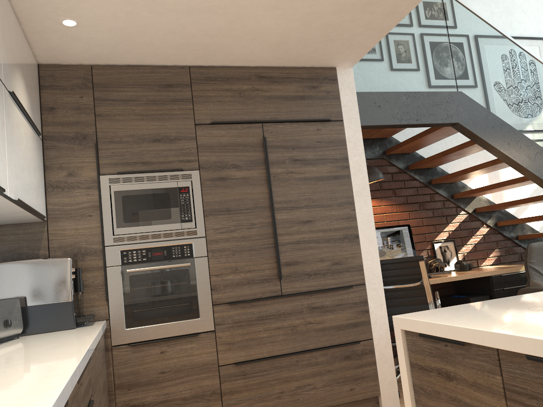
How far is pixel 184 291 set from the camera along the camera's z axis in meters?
4.83

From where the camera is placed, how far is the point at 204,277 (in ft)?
9.51

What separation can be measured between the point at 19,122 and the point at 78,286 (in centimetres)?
90

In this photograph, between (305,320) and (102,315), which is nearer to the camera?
(102,315)

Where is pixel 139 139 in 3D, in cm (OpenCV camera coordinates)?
(-82, -40, 291)

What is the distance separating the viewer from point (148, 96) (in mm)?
2968

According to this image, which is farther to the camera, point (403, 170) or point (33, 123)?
point (403, 170)

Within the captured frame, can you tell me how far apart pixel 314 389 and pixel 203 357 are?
0.74m

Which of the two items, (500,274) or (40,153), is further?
(500,274)

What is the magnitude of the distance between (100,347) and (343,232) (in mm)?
1673

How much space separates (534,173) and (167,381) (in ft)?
10.9

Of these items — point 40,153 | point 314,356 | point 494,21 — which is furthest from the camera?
point 494,21

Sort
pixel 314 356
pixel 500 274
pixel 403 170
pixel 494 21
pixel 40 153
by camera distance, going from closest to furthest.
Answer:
pixel 40 153 → pixel 314 356 → pixel 500 274 → pixel 403 170 → pixel 494 21

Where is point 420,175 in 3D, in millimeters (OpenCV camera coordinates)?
(1589, -303, 5023)

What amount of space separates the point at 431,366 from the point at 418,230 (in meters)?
3.66

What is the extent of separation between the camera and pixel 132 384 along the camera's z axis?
2.69 meters

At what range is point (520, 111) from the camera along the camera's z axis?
405cm

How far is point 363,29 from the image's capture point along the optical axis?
285 cm

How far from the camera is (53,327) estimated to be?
7.79 ft

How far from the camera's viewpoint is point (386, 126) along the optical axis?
366 cm

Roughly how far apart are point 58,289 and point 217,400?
114 centimetres

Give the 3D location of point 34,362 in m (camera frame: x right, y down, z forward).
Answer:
(-0.75, 0.50, 1.49)

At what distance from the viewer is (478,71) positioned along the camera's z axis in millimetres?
3986
